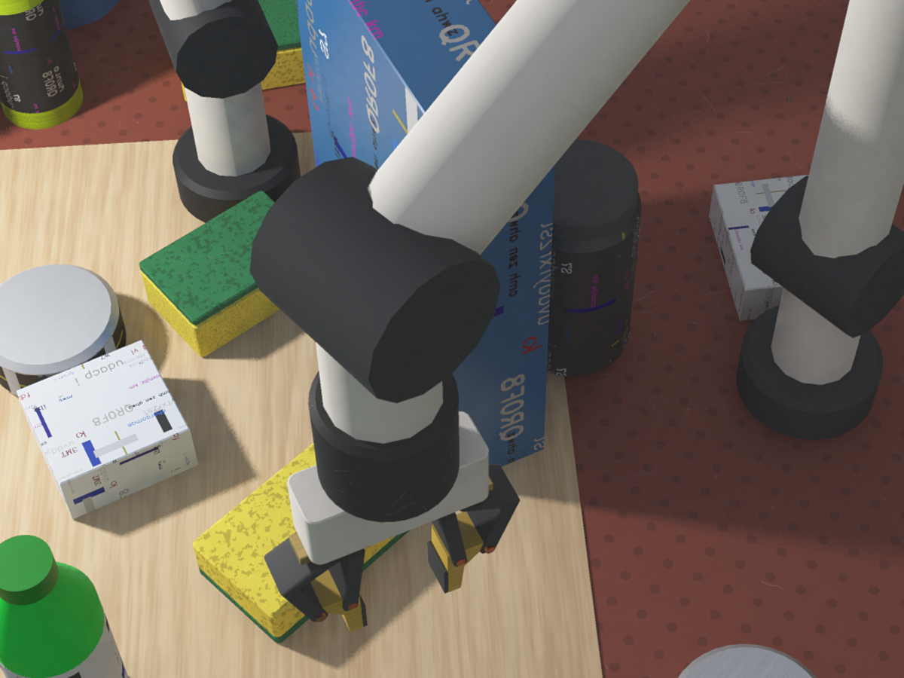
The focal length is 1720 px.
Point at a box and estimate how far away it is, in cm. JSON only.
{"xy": [108, 429], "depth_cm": 97.3}
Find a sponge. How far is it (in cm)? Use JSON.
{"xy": [211, 278], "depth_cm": 103.9}
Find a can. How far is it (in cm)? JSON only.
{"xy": [55, 323], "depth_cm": 102.4}
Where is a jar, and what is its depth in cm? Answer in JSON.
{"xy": [592, 258], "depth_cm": 94.4}
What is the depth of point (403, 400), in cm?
62.5
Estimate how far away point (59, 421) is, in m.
0.977
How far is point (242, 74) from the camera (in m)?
1.018
